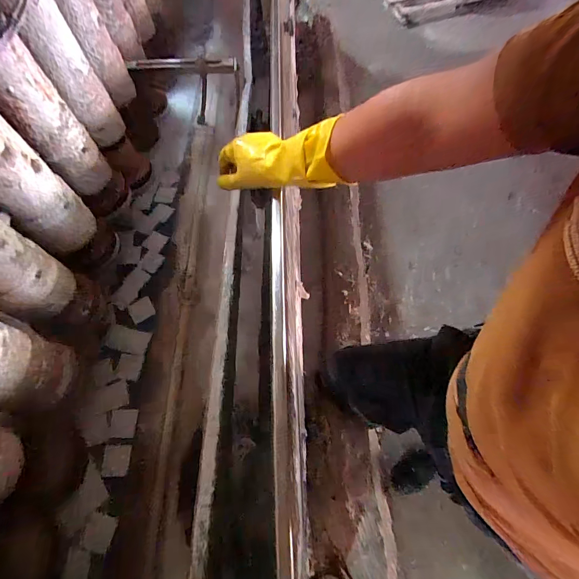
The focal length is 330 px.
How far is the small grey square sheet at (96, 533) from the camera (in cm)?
51.6
